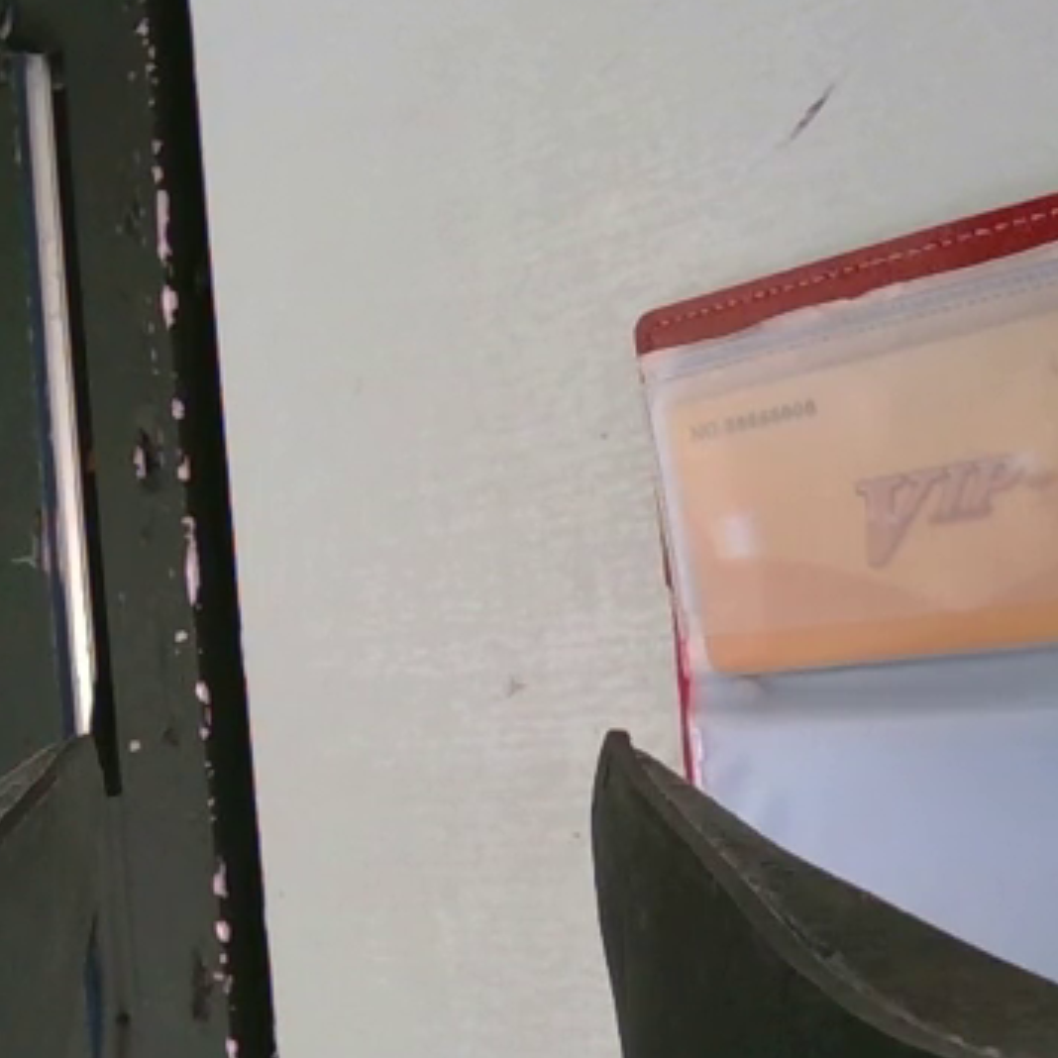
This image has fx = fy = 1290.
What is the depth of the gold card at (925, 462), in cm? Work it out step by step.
Real size ~ 5.5 cm
Endpoints: (904, 348), (961, 652)
Size in the image = sqrt((961 - 904)**2 + (652 - 348)**2) = 309 px
Distance = focal length * real size / size in the image = 1290 * 5.5 / 309 = 23.0 cm
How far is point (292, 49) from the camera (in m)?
0.336
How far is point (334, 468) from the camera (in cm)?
33.1
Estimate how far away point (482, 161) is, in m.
0.299
